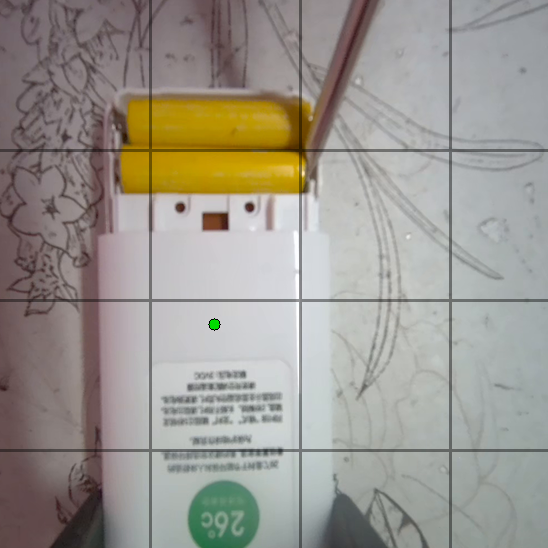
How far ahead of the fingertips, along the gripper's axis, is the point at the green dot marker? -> approx. 0.4 inches
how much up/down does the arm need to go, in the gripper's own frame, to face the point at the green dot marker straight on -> up 1.9 inches
